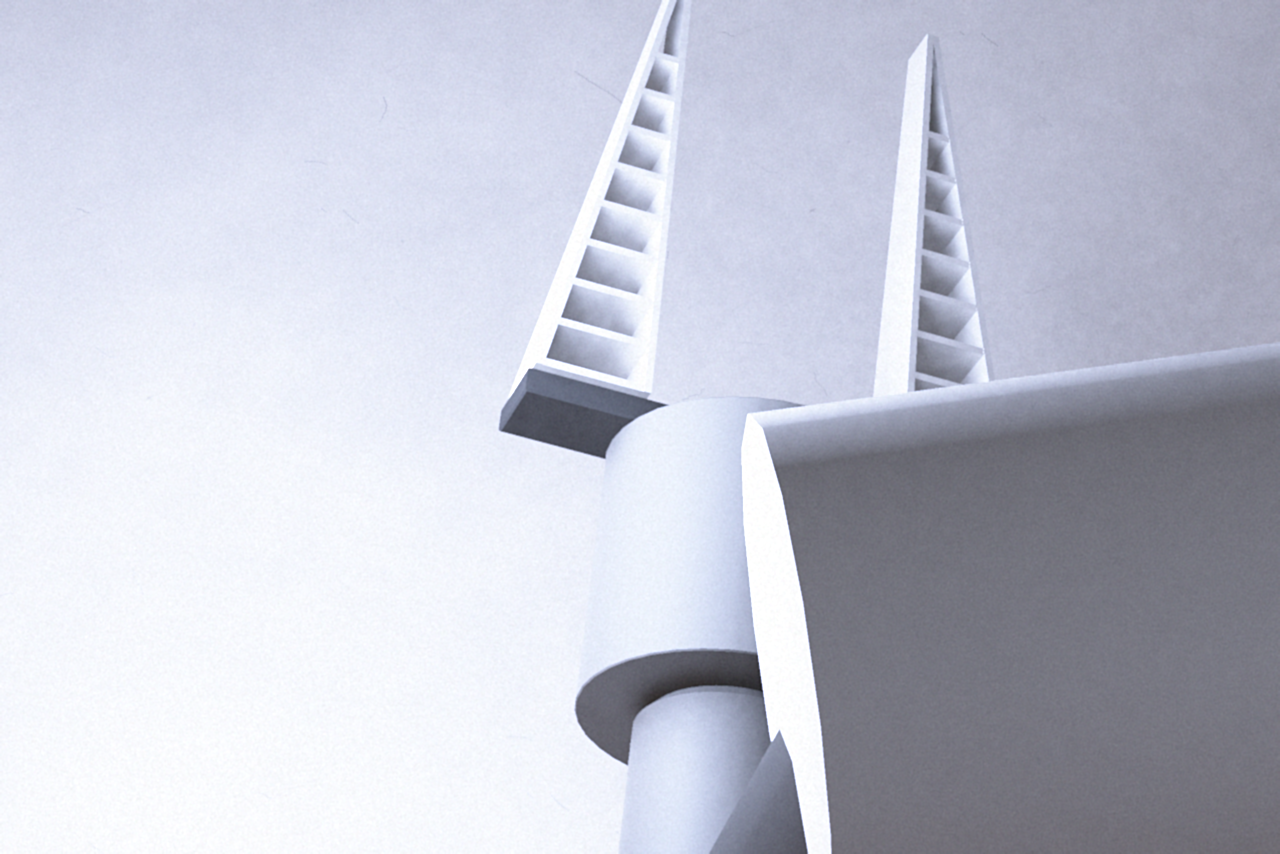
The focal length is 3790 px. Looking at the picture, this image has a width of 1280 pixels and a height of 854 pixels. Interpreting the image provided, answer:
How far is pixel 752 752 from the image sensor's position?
770 millimetres

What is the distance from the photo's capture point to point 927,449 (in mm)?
627

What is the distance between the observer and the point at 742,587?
0.774 m

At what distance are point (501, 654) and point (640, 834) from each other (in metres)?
0.227

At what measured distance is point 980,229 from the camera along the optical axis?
105.9cm

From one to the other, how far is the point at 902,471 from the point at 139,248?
18.74 inches

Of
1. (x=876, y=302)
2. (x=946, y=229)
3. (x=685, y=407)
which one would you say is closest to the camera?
(x=685, y=407)

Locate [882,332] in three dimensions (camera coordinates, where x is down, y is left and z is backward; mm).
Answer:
(-22, -55, -866)

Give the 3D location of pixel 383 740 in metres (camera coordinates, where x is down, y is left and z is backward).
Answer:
(0.081, 0.066, -0.978)

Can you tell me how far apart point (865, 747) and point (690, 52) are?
50.8 cm

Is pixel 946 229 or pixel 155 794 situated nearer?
pixel 946 229

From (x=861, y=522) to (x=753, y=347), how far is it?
0.424 m

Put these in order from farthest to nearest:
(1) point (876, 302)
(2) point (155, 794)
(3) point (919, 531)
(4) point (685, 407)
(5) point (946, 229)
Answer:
(1) point (876, 302)
(2) point (155, 794)
(5) point (946, 229)
(4) point (685, 407)
(3) point (919, 531)

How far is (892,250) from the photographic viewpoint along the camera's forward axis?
0.875 metres

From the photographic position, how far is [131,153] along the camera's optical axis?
107.5 centimetres

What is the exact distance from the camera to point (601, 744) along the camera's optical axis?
80.9 cm

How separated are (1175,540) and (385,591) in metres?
0.416

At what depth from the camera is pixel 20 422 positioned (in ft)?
3.376

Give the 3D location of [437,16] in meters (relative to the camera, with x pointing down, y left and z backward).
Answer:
(-0.119, 0.059, -1.100)

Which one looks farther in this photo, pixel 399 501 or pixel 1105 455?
pixel 399 501

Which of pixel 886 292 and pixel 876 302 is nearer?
pixel 886 292

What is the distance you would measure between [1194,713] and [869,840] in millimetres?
57

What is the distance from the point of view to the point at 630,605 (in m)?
0.782
